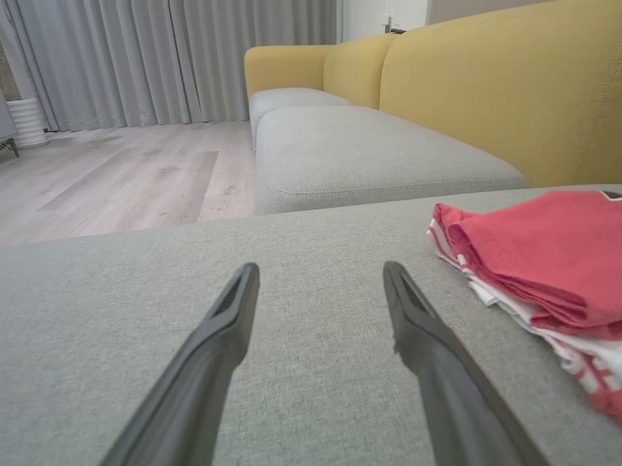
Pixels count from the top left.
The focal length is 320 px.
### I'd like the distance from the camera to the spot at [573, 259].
195 mm

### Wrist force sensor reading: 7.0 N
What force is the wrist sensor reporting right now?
The wrist sensor is reporting a force of 7.0 N.

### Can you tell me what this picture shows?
A two-fingered gripper is over a grey sofa seat with a yellow back, with folded red and white fabric on the right and curtains and a pale wooden floor in the background.

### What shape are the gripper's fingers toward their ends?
Tapered, with rounded tips

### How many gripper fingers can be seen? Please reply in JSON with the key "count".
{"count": 2}

